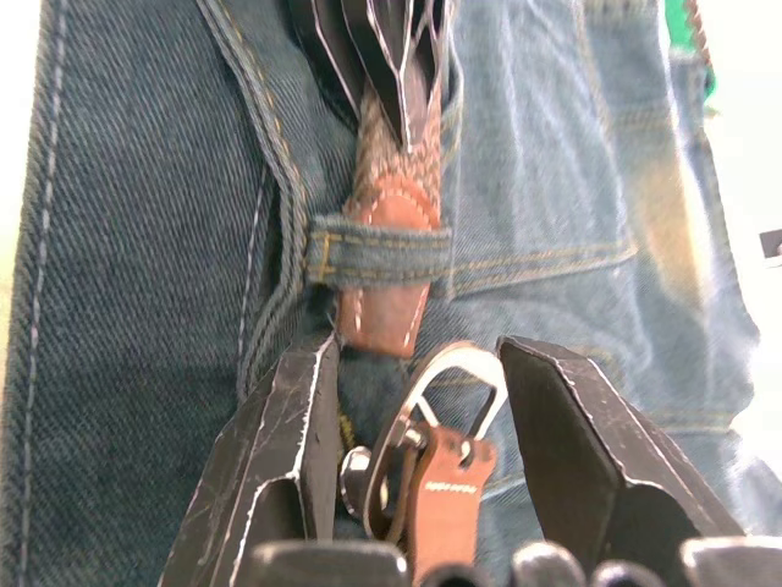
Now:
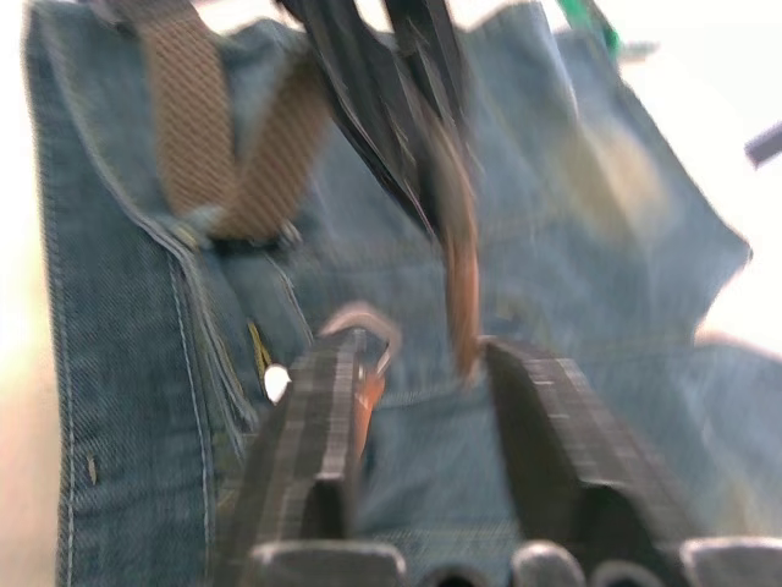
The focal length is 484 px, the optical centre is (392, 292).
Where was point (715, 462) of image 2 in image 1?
hidden
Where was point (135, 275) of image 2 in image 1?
[176, 145]
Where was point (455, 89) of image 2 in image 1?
moved
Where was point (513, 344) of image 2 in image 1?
on the gripper
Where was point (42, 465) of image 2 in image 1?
out of view
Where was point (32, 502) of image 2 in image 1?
out of view
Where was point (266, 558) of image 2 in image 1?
on the gripper
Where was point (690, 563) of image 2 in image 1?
on the gripper
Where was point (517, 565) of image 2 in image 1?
on the gripper
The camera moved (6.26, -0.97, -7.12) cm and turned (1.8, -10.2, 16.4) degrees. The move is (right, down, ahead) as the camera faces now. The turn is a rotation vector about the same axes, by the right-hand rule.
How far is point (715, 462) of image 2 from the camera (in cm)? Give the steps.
Match in image 1: hidden, so can't triangulate
Depth: about 29.2 cm
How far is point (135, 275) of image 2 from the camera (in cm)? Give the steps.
Match in image 1: (176, 145)
Lens distortion: small
Corrected for the turn = (176, 145) rotated by (-1.8, 10.2, -16.4) degrees = (245, 220)
Shift in x = 245 - 135 = 110 px
Pixels from centre = 245 - 392 = -147 px
Depth = (focal length * move right - pixels from centre * move ahead) / shift = (484 * 6.26 - (-147) * (-7.12)) / 110 = (3029.84 - 1046.64) / 110 = 1983.2 / 110 = 18.0 cm
